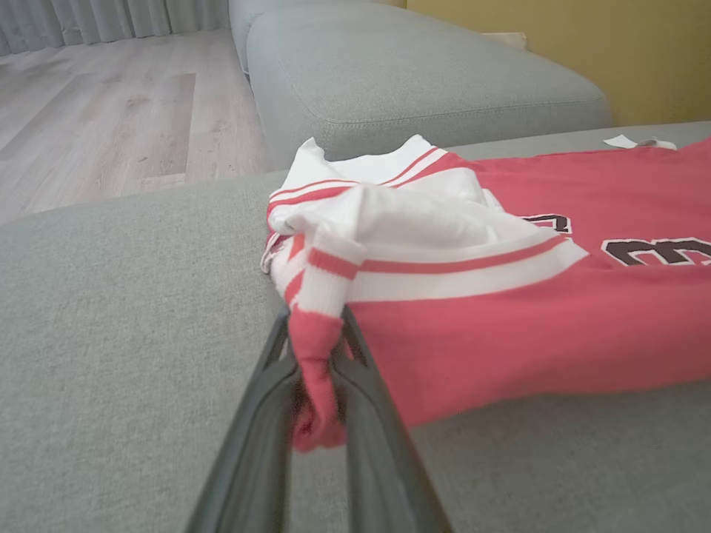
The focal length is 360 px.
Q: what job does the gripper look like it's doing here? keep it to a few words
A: folding or picking up clothing
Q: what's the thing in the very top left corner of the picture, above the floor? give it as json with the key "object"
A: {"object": "curtain"}
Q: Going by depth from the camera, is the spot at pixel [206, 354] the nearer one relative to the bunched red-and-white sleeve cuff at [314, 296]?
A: no
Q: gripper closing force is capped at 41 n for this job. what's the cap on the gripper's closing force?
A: 41 n
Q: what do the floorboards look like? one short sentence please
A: they're pale greyish planks with a wood grain look.
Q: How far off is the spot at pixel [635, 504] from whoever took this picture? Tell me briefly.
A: The spot at pixel [635, 504] lies at roughly 13.9 cm from the camera.
